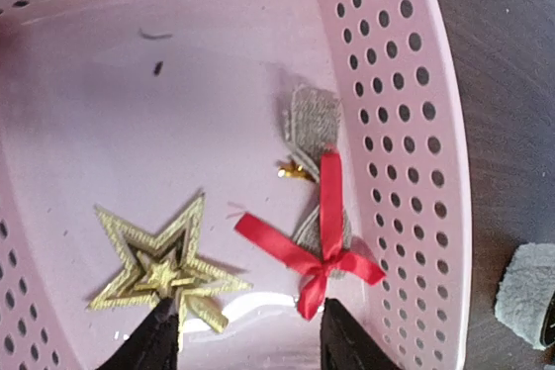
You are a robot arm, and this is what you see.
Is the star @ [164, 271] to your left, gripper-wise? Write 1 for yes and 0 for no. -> 1
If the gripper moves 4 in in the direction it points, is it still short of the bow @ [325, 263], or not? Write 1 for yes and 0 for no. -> 0
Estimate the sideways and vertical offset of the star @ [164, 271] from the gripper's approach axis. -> left 1.8 in, down 1.7 in
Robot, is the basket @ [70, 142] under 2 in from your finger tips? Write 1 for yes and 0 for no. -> 0
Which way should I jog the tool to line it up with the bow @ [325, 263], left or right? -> right
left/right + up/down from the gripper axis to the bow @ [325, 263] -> right 1.7 in, down 2.0 in
